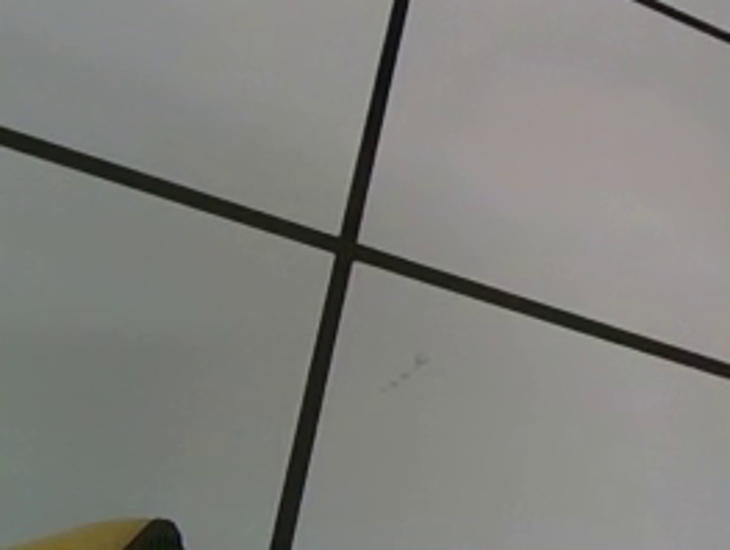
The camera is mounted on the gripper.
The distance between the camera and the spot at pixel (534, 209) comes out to 24.8cm.
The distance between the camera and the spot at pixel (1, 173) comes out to 21.0cm.
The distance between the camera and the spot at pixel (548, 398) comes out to 23.1cm.
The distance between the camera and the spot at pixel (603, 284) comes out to 24.6cm.
